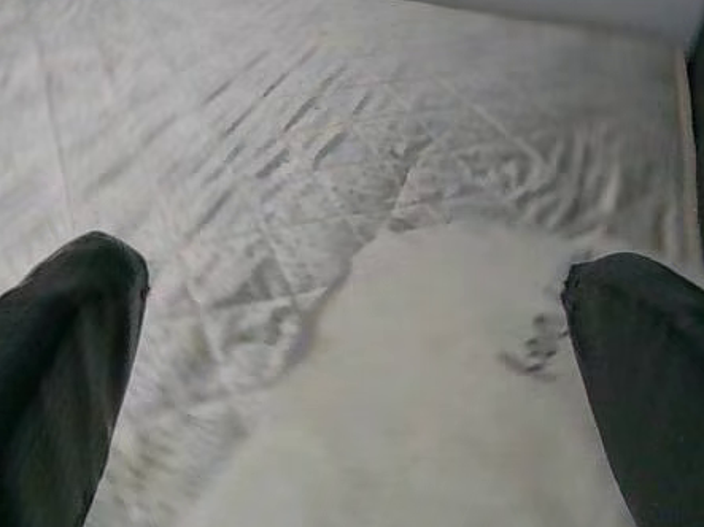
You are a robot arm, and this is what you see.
[request] The spot at pixel (285, 281) is less than 39 cm from camera, true?
[reply] nope
[request] Estimate how far from the lens the spot at pixel (134, 118) is. Report lengths in cm. Roughly is fine.
[reply] 86
[request] How much distance separates the camera from the spot at pixel (650, 288) in cm? Roughly is fine.
[reply] 9
[request] the spot at pixel (347, 432) further from lens than the spot at pixel (549, 43)
[reply] nope
[request] Find the distance between the spot at pixel (72, 499) and the camera. Report lengths in cm. Roughly is fine.
[reply] 8
[request] Does the spot at pixel (158, 150) lie beyond 50 cm of the camera?
[reply] yep
